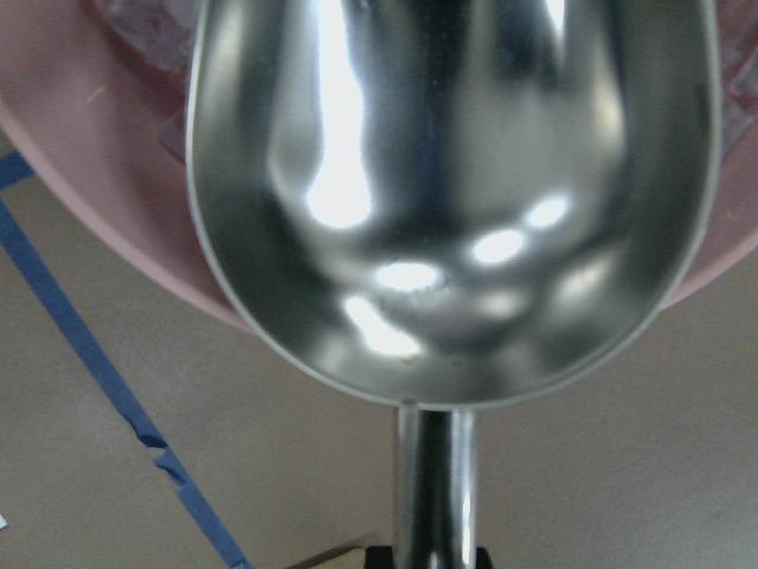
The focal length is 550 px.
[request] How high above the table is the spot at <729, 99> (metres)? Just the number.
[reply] 0.070
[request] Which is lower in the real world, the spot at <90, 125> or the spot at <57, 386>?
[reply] spot at <57, 386>
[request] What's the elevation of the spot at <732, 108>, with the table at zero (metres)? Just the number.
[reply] 0.071
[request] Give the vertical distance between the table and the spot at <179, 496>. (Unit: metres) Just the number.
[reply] 0.000
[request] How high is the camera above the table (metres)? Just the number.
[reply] 0.211
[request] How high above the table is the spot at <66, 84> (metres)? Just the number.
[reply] 0.075
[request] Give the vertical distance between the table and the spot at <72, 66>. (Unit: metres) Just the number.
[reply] 0.069
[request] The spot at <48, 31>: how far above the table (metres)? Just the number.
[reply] 0.070
